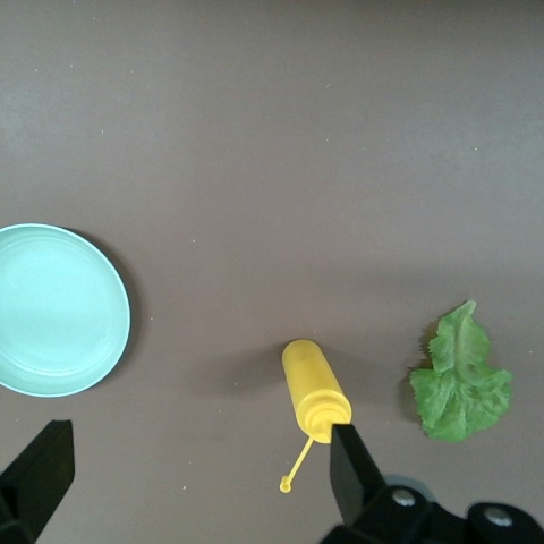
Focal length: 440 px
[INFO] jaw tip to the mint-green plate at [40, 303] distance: 39.6 cm
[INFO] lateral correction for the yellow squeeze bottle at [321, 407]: right
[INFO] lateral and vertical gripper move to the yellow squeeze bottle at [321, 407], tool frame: right by 8.5 cm, down by 7.7 cm
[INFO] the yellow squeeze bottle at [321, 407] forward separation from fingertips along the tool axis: 19.7 cm
